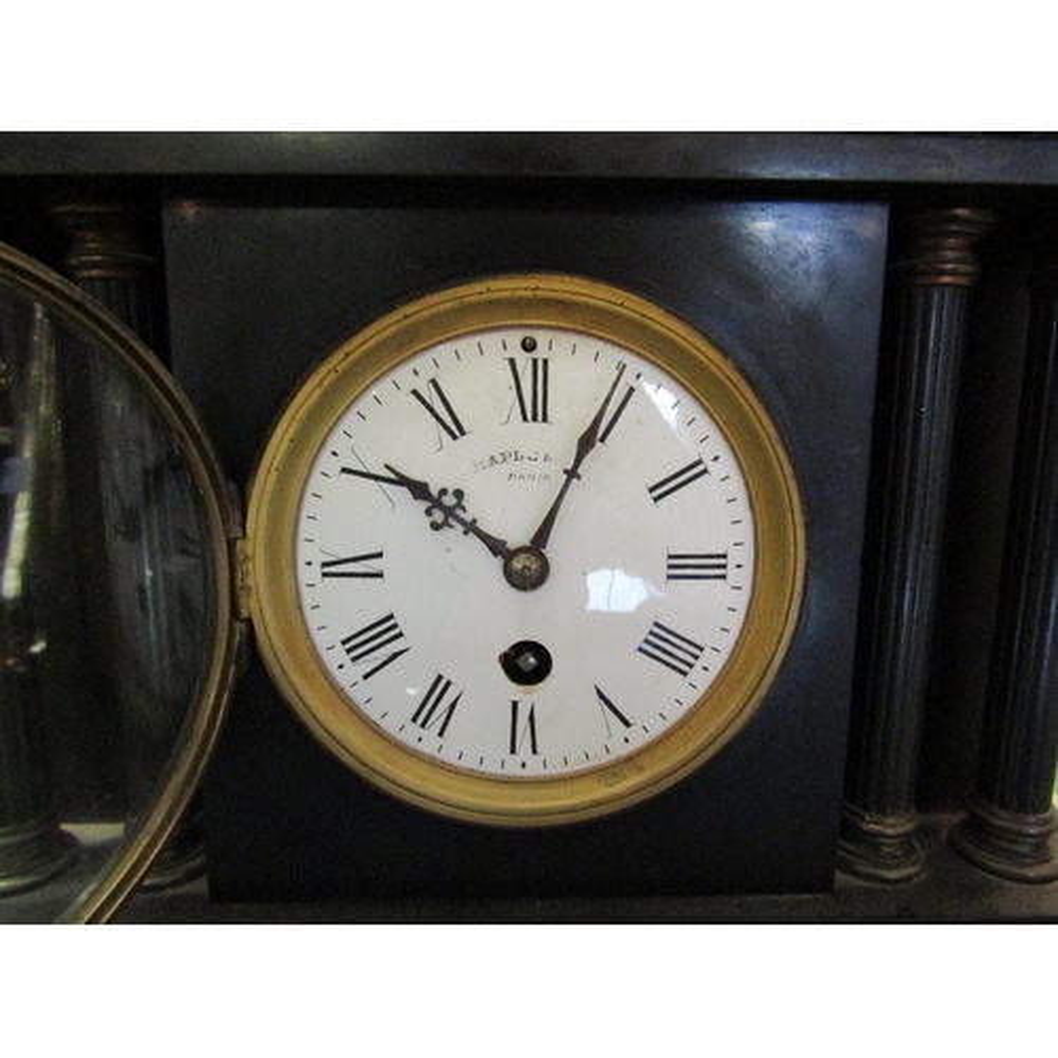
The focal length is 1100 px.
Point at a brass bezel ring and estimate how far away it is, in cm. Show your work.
Position in the image: (447, 326)
Edges: (257, 627), (790, 475)
Apparent span = √((790 - 257)² + (627 - 475)²) = 554 px
Actual span ≈ 11.9 cm
Distance from the camera = focal length · actual span / apparent span = 1100 · 11.9 / 554 = 23.6 cm
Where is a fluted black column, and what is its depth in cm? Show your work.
Position in the image: (153, 511)
Edges: (108, 206), (178, 879)
Apparent span = √((178 - 108)² + (879 - 206)²) = 677 px
Actual span ≈ 15.0 cm
Distance from the camera = focal length · actual span / apparent span = 1100 · 15.0 / 677 = 24.4 cm
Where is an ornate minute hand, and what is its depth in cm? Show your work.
Position in the image: (576, 466)
Edges: (536, 546), (623, 365)
Apparent span = √((623 - 536)² + (546 - 365)²) = 201 px
Actual span ≈ 4.3 cm
Distance from the camera = focal length · actual span / apparent span = 1100 · 4.3 / 201 = 23.5 cm
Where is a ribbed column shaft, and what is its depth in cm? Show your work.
Position in the image: (904, 540)
Edges: (872, 877), (942, 210)
Apparent span = √((942 - 872)² + (877 - 210)²) = 671 px
Actual span ≈ 15.2 cm
Distance from the camera = focal length · actual span / apparent span = 1100 · 15.2 / 671 = 24.9 cm
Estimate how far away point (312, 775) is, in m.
0.247
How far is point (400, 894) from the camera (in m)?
0.253
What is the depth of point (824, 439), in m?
0.240
